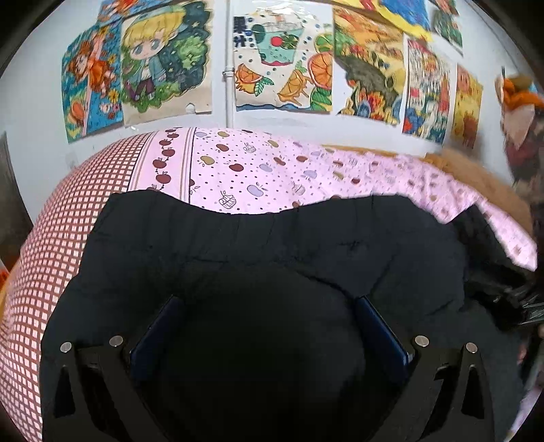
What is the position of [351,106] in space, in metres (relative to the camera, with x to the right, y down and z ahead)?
(0.231, -0.363, 0.474)

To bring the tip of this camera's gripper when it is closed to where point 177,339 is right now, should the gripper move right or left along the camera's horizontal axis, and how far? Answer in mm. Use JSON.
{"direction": "left", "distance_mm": 44}

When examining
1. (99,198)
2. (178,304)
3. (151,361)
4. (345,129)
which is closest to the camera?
(151,361)

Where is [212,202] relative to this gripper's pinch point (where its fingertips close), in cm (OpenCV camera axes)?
(-6.0, -7.2, 8.8)

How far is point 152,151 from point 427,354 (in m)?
0.320

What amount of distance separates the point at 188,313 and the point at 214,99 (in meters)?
0.506

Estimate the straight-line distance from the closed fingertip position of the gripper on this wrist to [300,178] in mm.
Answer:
202

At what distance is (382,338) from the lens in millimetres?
73

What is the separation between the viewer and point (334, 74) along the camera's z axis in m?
0.414

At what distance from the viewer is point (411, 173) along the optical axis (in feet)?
1.199

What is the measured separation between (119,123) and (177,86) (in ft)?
0.625

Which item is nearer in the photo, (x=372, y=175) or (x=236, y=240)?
(x=236, y=240)

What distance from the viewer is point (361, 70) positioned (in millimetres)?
402

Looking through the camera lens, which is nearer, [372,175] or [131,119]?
[372,175]

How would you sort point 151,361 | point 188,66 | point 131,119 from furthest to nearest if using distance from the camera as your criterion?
1. point 131,119
2. point 188,66
3. point 151,361

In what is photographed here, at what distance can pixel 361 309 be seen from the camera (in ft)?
0.319

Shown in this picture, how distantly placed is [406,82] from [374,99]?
15.7 cm

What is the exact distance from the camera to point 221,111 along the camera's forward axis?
0.448 meters

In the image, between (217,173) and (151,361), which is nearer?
(151,361)

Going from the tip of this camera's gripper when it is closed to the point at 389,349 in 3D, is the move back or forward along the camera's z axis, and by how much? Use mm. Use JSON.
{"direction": "back", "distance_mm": 65}

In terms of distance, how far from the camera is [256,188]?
250 mm

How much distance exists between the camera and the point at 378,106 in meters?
0.476

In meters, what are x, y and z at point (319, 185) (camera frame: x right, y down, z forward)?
(0.071, -0.072, 0.286)

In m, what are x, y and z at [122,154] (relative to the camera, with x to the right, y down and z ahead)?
(-0.198, -0.111, 0.218)

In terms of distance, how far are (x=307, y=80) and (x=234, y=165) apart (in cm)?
36.7

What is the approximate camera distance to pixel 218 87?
0.408 m

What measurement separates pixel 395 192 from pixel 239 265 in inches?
12.32
